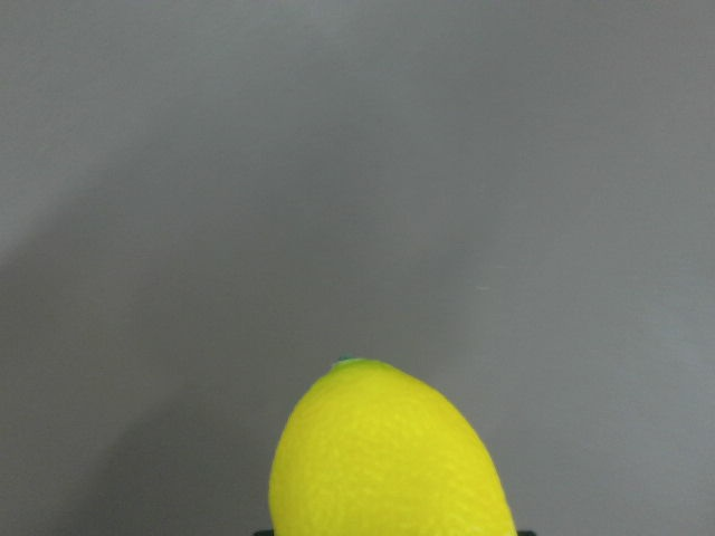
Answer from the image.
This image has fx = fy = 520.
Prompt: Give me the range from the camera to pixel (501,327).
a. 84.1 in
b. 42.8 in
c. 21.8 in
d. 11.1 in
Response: d

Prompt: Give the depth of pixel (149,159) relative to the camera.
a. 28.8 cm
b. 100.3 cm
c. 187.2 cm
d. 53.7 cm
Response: a

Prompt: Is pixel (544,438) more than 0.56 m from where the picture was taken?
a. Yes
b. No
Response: b

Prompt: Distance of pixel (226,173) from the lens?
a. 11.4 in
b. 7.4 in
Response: a

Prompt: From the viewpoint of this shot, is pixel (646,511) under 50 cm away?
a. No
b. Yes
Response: b

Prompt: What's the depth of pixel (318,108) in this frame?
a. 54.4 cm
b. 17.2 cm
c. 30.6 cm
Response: c

